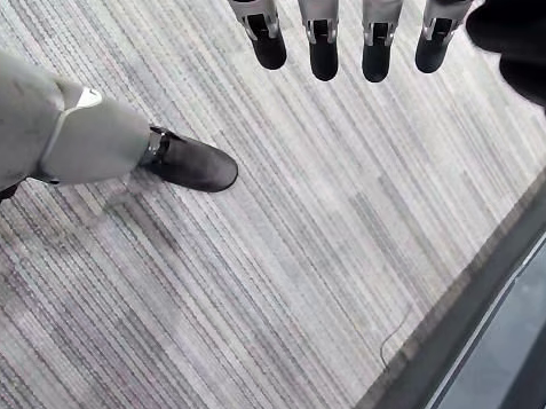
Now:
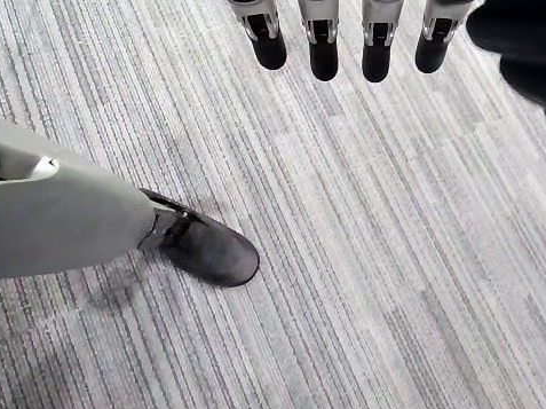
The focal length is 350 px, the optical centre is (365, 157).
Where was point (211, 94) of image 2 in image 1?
[157, 17]
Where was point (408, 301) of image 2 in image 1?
[367, 187]
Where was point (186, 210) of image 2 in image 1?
[162, 130]
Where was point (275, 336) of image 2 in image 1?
[261, 225]
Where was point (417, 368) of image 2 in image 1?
[378, 233]
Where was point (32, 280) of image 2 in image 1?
[35, 206]
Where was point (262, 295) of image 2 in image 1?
[245, 195]
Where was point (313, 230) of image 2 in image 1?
[280, 139]
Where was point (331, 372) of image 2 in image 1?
[311, 245]
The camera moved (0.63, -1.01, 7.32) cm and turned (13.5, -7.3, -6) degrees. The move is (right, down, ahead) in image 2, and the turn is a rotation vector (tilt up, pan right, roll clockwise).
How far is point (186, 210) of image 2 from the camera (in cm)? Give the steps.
In image 1: (162, 130)
Lens distortion: small
Without the rotation = (162, 130) rotated by (-13.5, 7.3, 6) degrees = (217, 194)
Shift in x = 217 - 186 = 31 px
Pixels from centre = 217 - 365 = -148 px
Depth = (focal length * move right - pixels from centre * move ahead) / shift = (350 * 0.63 - (-148) * 7.32) / 31 = (220.5 - (-1083.36)) / 31 = 1303.86 / 31 = 42.1 cm
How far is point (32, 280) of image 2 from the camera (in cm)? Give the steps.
In image 1: (35, 206)
Lens distortion: small
Without the rotation = (35, 206) rotated by (-13.5, 7.3, 6) degrees = (91, 253)
Shift in x = 91 - 32 = 59 px
Pixels from centre = 91 - 365 = -274 px
Depth = (focal length * move right - pixels from centre * move ahead) / shift = (350 * 0.63 - (-274) * 7.32) / 59 = (220.5 - (-2005.68)) / 59 = 2226.18 / 59 = 37.7 cm
